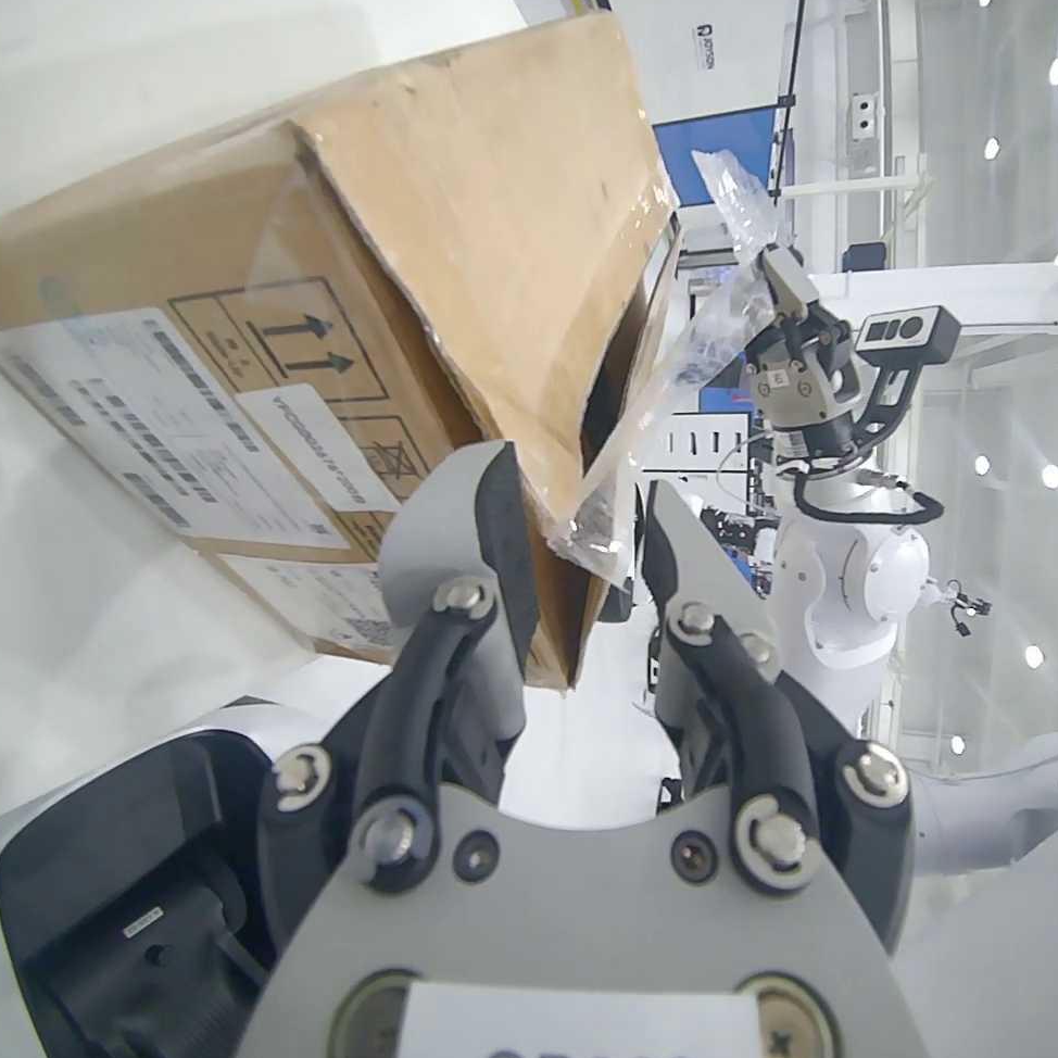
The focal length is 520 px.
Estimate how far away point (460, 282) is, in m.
0.129
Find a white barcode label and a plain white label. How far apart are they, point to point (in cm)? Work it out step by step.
White barcode label: at (124, 381), depth ≈ 15.0 cm
Plain white label: at (298, 420), depth ≈ 14.5 cm
Gap in the image plane ≈ 5.9 cm
Depth gap = 15.0 - 14.5 = 0.5 cm
Total distance = √(gap in the image plane² + depth gap²) = √(5.9² + 0.5²) = 5.9 cm
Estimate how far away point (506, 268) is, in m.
0.151
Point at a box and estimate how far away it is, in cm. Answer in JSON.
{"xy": [268, 317], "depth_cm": 12.0}
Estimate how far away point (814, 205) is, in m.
5.634
